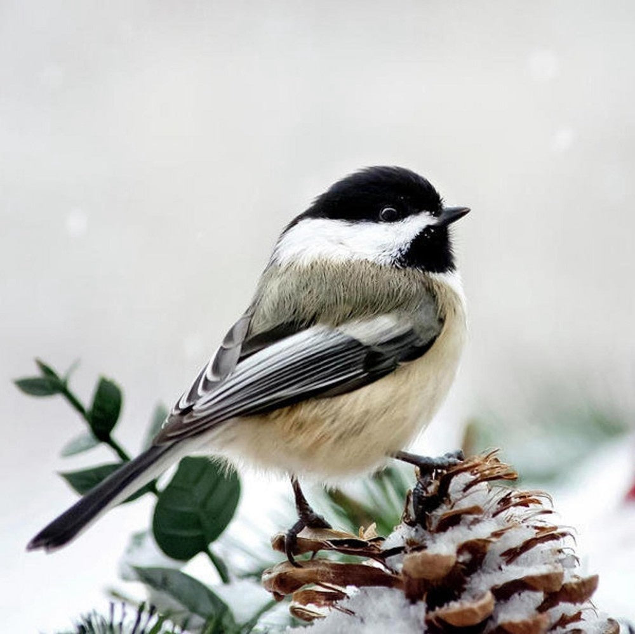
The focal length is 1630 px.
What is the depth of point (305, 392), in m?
0.35
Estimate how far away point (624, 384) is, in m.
0.36
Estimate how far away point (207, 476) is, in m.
0.29
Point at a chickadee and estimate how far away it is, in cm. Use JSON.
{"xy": [323, 351], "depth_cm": 35.6}
